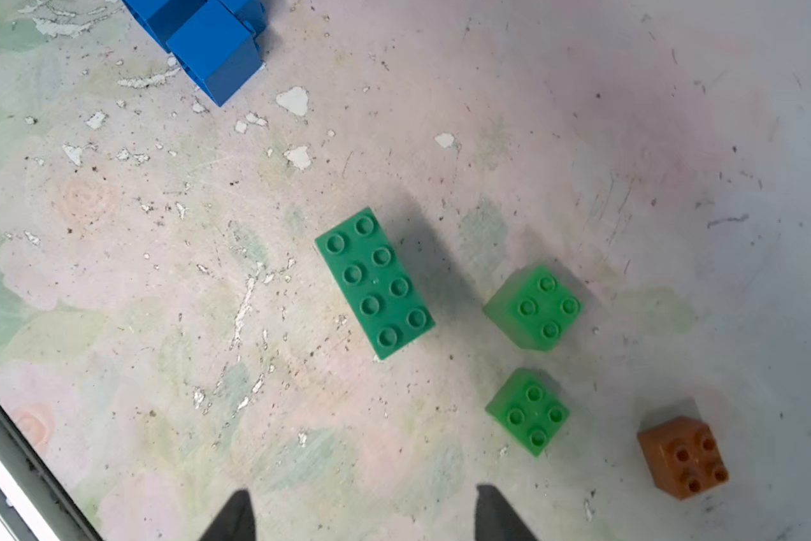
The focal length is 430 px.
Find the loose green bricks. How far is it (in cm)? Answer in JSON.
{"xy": [375, 283], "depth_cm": 20.9}
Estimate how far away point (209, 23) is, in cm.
25.5
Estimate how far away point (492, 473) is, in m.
0.26
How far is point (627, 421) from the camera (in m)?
0.26
